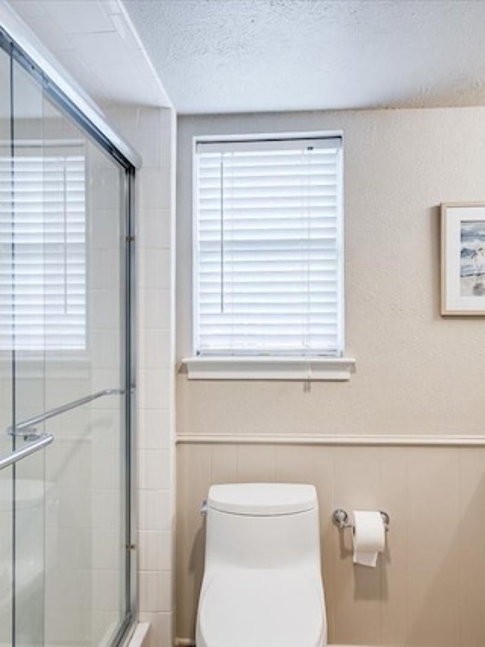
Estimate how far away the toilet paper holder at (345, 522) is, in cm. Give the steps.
Edges: (331, 518), (390, 519)
True span ≈ 23.4 cm
Span in the image = √((390 − 331)² + (519 − 518)²) = 59 px
Focal length ≈ 450 px
Depth = focal length × true span / span in the image = 450 × 23.4 / 59 = 178.5 cm
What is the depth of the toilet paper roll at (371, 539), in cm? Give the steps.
Edges: (369, 510), (369, 567)
True span ≈ 21.6 cm
Span in the image = 567 − 510 = 57 px
Depth = focal length × true span / span in the image = 450 × 21.6 / 57 = 170.5 cm
